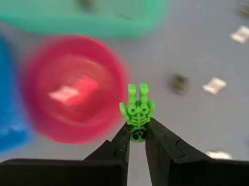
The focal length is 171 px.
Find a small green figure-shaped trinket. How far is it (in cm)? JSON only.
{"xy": [137, 107], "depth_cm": 9.8}
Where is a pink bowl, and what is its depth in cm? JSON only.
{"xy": [71, 90], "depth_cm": 22.2}
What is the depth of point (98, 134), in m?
0.191
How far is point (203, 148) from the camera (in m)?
0.246
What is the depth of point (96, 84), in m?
0.228
